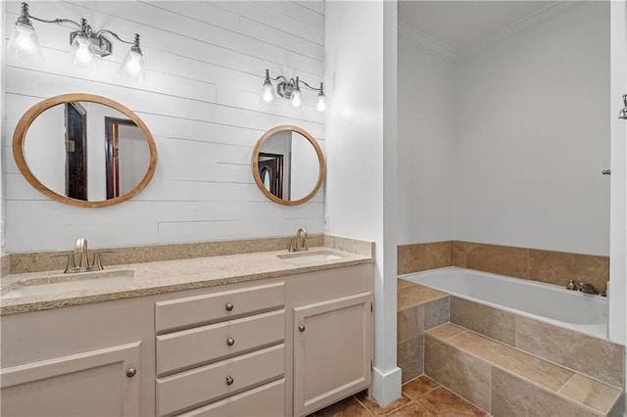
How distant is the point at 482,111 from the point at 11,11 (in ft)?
12.0

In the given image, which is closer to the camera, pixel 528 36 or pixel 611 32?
pixel 611 32

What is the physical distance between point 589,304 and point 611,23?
6.33ft

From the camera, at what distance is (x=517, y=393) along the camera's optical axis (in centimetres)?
154

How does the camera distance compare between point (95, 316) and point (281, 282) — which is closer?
point (95, 316)

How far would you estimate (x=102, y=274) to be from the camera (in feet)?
4.65

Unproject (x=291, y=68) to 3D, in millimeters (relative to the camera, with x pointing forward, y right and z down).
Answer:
(2164, -169, -1077)

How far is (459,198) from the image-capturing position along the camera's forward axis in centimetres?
319

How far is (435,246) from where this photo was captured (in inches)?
121

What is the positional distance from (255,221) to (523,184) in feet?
8.28

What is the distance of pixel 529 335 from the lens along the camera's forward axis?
179cm

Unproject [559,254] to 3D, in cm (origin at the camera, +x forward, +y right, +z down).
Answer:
(244, 212, 40)

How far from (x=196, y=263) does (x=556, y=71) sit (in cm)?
328

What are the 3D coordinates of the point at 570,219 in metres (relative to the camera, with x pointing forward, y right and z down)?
(2.39, 2.17, 0.10)

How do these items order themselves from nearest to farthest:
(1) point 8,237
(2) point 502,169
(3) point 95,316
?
(3) point 95,316 → (1) point 8,237 → (2) point 502,169

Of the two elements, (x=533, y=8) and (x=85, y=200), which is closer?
(x=85, y=200)

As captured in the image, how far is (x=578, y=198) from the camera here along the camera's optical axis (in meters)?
2.35

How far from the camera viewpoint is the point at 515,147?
8.98ft

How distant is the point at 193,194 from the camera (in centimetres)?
179

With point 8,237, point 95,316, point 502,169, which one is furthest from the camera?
point 502,169

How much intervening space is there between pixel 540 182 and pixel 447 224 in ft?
3.05

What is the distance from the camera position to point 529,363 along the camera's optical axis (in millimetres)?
1680

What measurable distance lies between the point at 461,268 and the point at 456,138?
1469 millimetres
